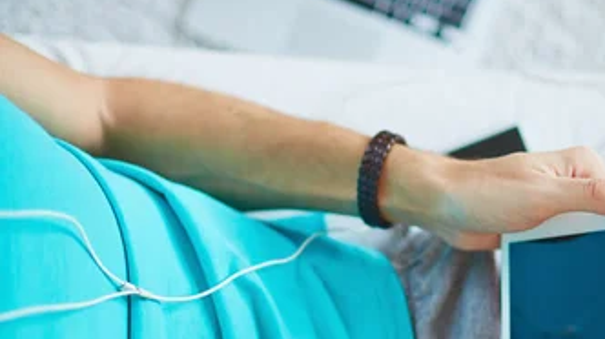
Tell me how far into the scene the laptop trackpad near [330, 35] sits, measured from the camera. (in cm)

about 130.7 centimeters

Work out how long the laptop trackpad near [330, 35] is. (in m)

about 0.097 meters

